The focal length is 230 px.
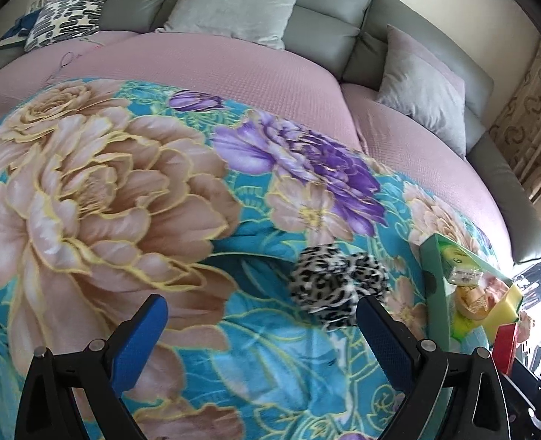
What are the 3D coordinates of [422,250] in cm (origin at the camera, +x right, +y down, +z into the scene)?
(17.9, 3.4, 22.6)

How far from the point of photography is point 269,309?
14.2 cm

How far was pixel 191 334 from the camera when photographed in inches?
4.63

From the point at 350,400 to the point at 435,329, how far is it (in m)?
0.113

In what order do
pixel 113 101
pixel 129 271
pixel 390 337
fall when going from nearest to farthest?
1. pixel 390 337
2. pixel 129 271
3. pixel 113 101

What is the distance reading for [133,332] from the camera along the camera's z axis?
71 mm

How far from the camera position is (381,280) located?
0.151 metres

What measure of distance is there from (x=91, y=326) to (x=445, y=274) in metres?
0.299

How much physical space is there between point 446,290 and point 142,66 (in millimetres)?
551

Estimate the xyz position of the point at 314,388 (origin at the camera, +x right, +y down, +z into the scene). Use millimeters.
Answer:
(30, 110, 119)

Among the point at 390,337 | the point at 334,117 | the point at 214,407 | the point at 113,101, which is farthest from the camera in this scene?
the point at 334,117

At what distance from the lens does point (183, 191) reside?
0.174 meters

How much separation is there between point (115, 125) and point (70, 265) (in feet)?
0.520

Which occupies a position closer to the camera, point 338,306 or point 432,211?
point 338,306

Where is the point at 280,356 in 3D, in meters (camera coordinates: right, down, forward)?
(0.007, 0.085, 0.126)

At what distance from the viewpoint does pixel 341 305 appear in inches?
4.72

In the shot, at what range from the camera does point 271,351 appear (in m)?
0.127

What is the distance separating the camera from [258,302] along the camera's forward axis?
0.143 m

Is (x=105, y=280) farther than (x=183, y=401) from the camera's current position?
Yes

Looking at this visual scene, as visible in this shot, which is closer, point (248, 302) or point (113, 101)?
point (248, 302)

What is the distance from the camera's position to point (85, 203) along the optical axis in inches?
5.42

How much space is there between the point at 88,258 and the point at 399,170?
0.468 meters

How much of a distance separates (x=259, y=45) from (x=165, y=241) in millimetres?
647
